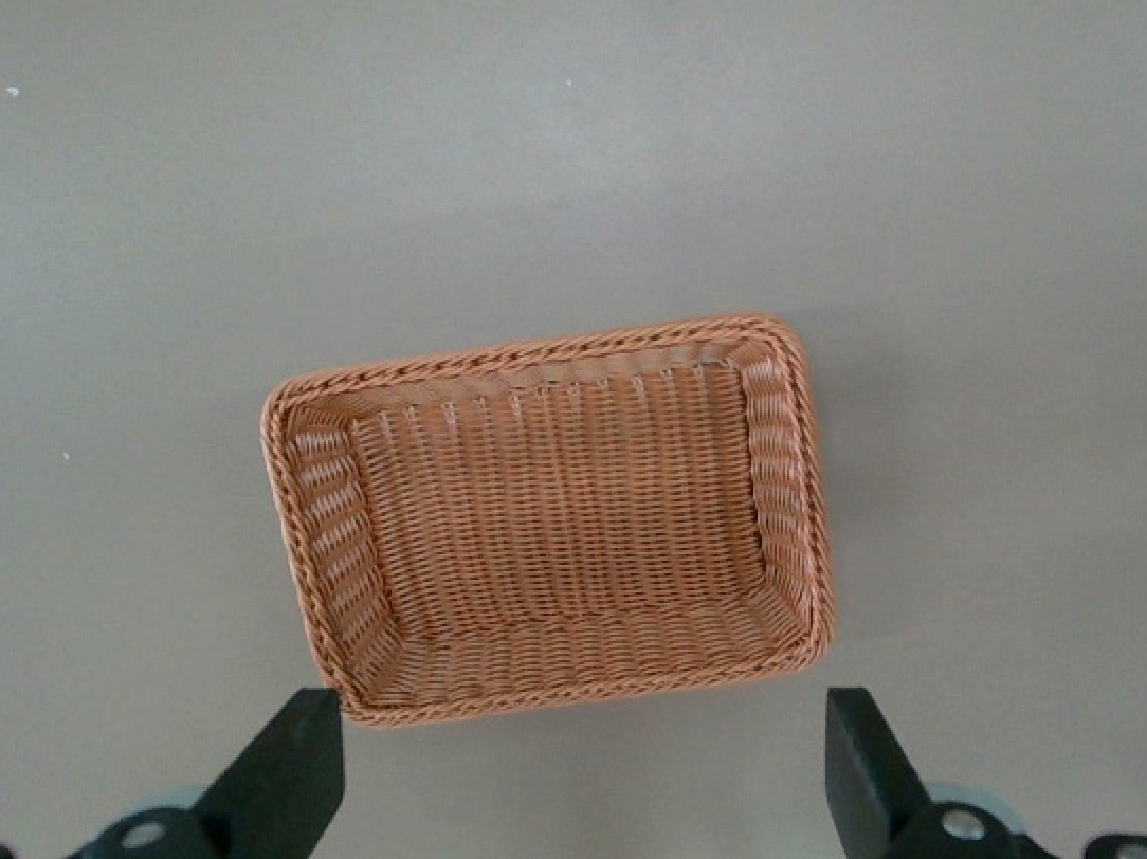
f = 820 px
the basket z-depth: 57.9 cm
the basket_width: 23.8 cm
the basket real-world length: 34.1 cm
